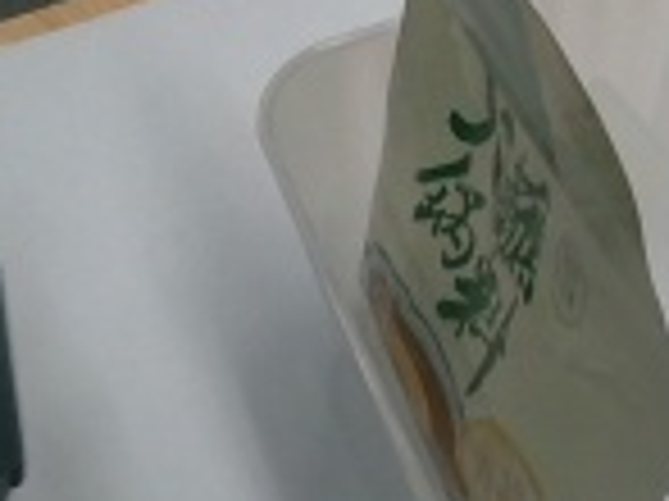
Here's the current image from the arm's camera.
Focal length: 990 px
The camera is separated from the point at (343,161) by twenty-five centimetres.
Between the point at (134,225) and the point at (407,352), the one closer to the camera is the point at (407,352).
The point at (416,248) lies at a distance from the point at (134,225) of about fourteen centimetres.
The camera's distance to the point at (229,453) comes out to twenty-seven centimetres.
